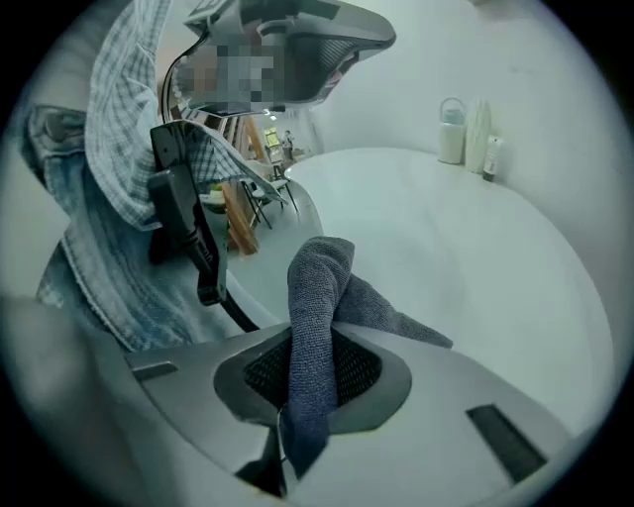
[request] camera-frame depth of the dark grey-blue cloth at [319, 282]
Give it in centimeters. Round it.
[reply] 10 cm.
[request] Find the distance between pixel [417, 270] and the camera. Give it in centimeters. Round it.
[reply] 14 cm.
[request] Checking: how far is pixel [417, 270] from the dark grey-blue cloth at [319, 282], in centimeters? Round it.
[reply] 11 cm.
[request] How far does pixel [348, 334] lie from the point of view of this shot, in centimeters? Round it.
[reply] 8 cm.
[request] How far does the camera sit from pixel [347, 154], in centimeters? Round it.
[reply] 65 cm.
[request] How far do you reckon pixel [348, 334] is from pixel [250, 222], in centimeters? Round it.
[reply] 189 cm.
